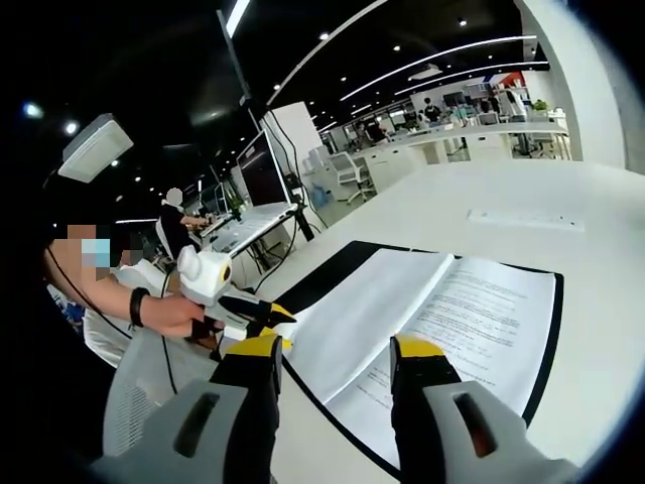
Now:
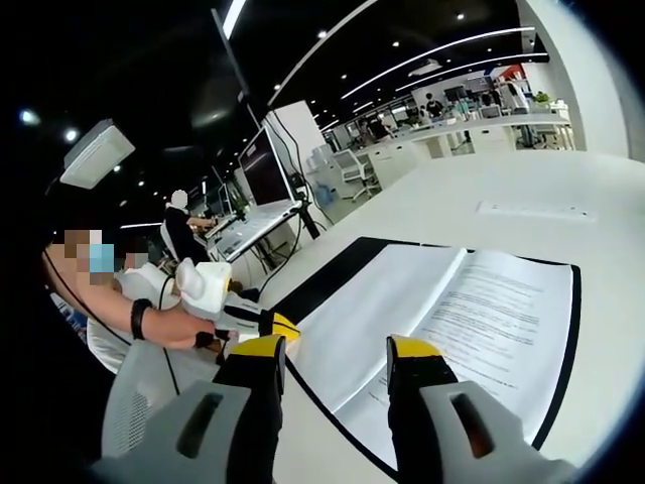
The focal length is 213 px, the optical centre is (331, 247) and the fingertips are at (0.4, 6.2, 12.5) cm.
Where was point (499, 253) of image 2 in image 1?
[485, 260]
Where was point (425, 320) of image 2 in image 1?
[411, 320]
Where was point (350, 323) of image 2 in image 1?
[341, 322]
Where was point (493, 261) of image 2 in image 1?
[478, 267]
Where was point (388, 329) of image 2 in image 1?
[377, 329]
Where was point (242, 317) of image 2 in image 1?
[237, 311]
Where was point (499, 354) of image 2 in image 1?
[479, 354]
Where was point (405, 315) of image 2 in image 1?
[393, 315]
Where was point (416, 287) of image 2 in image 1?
[404, 290]
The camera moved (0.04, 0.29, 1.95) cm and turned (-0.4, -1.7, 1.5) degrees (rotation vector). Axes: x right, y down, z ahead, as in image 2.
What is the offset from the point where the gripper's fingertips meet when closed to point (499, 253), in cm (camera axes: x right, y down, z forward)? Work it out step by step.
Same point in image 1: (485, 260)
Lens distortion: too large to triangulate
Depth ≈ 23.9 cm
Right of the camera ≈ 24.3 cm
Down from the camera ≈ 0.9 cm
From the fingertips = (right, down, depth) - fingertips = (24.3, 0.9, 23.9) - (0.4, 6.2, 12.5) = (23.9, -5.3, 11.4) cm
Is that point where the fingertips would close? no
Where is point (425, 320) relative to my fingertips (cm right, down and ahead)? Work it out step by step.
Same point in image 1: (411, 320)
Lens distortion: too large to triangulate
Depth ≈ 22.7 cm
Right of the camera ≈ 11.2 cm
Down from the camera ≈ 8.7 cm
From the fingertips = (right, down, depth) - fingertips = (11.2, 8.7, 22.7) - (0.4, 6.2, 12.5) = (10.8, 2.5, 10.2) cm
Is that point where the fingertips would close? no
